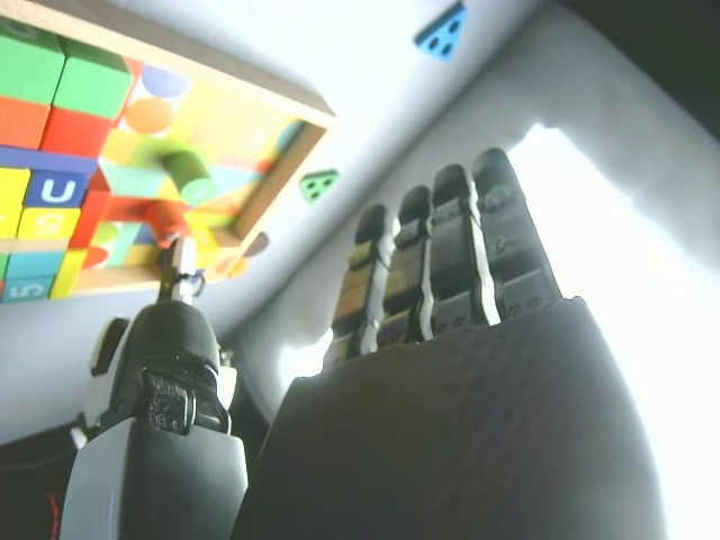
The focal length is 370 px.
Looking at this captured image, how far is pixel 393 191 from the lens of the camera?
619 mm

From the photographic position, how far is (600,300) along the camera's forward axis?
521 millimetres

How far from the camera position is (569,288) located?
54.0 cm
